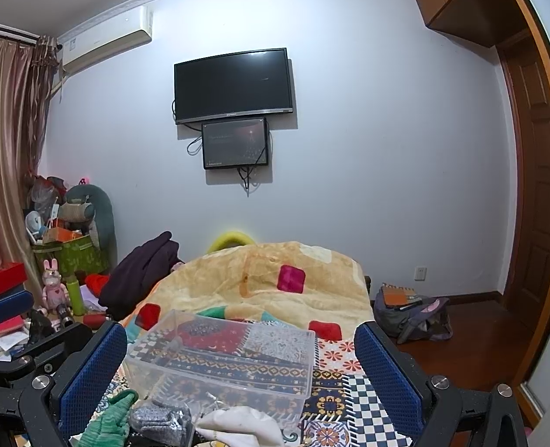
The depth of the spot at (x=386, y=225) is 163 cm.
Along the camera's viewing axis, the spot at (x=158, y=354) is 38 cm out.
The picture puts the spot at (x=131, y=105) at a depth of 160 cm.
The real-world distance between the spot at (x=376, y=220) and the spot at (x=161, y=285) is approximately 131 cm.
Taking depth into account, the spot at (x=328, y=106) and the spot at (x=131, y=105) are 133 cm apart.
Comparing how far the spot at (x=161, y=285) and the spot at (x=376, y=220) are from the camera, the farther is the spot at (x=376, y=220).
The picture puts the spot at (x=328, y=106) at a depth of 154 cm.
